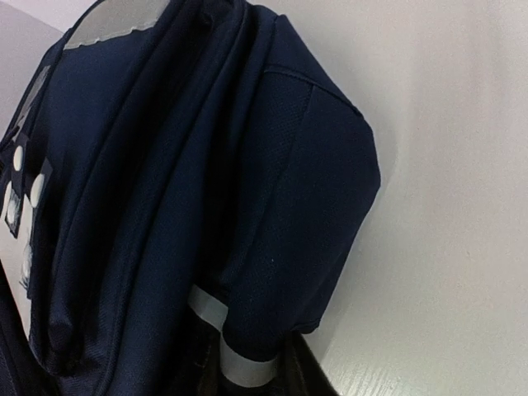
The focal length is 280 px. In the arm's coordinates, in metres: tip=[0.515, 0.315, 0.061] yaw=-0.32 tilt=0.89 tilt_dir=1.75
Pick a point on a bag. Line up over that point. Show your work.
Bag: pixel (187, 161)
Spot straight below the gripper: (264, 340)
Offset right in the image: about -0.005 m
Offset up in the image: about 0.056 m
Image right, in the arm's axes = (cos(yaw), sin(yaw)) = (cos(-0.32), sin(-0.32)) = (0.949, -0.315)
Image up, in the arm's axes = (-sin(yaw), cos(yaw)) = (0.315, 0.949)
Move = offset right * image right + offset up * image up = -0.005 * (0.949, -0.315) + 0.056 * (0.315, 0.949) = (0.013, 0.055) m
New position = tip + move = (0.515, 0.315) + (0.013, 0.055) = (0.528, 0.370) m
Length of the move = sqrt(0.013^2 + 0.055^2) = 0.057 m
Already lined up (within 0.02 m)? 0.057 >= 0.02, so no
